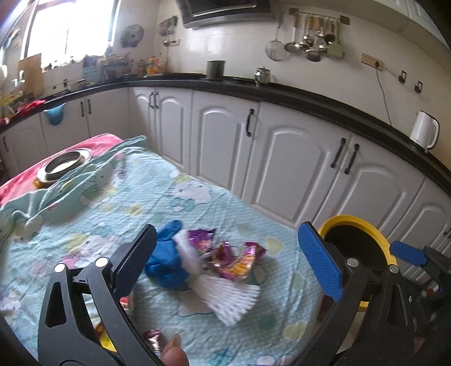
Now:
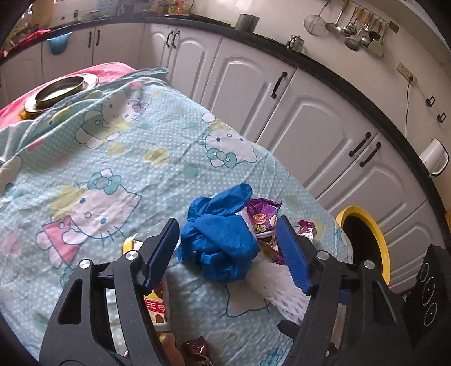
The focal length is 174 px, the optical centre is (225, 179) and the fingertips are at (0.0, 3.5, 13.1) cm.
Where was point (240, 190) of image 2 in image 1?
[172, 224]
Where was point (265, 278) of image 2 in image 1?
[202, 287]
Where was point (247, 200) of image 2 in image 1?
[177, 230]
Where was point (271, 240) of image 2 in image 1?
[212, 259]
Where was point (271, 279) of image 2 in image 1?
[205, 287]
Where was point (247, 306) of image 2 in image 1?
[195, 310]
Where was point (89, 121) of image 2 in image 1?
[88, 189]
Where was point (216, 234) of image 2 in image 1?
[156, 253]
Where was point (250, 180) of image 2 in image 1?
[205, 217]
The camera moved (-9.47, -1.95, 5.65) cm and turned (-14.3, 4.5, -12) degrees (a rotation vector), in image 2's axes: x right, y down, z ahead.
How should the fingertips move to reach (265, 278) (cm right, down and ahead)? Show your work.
Match in image 1: (202, 287)
Lens distortion: too large to triangulate
Depth by eye ≈ 12.9 cm
Right of the camera ≈ 3.5 cm
Down from the camera ≈ 8.5 cm
From the fingertips = (right, down, depth) - fingertips = (3.5, 8.5, 12.9) - (0.0, 3.5, 13.1) = (3.5, 5.0, -0.2) cm
Is that point where the fingertips would close? no
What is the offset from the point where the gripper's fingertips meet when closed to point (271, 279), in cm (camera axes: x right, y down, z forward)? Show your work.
Match in image 1: (205, 287)
Lens distortion: too large to triangulate
Depth by eye ≈ 12.8 cm
Right of the camera ≈ 3.9 cm
Down from the camera ≈ 8.7 cm
From the fingertips = (right, down, depth) - fingertips = (3.9, 8.7, 12.8) - (0.0, 3.5, 13.1) = (3.9, 5.2, -0.3) cm
Is that point where the fingertips would close? no
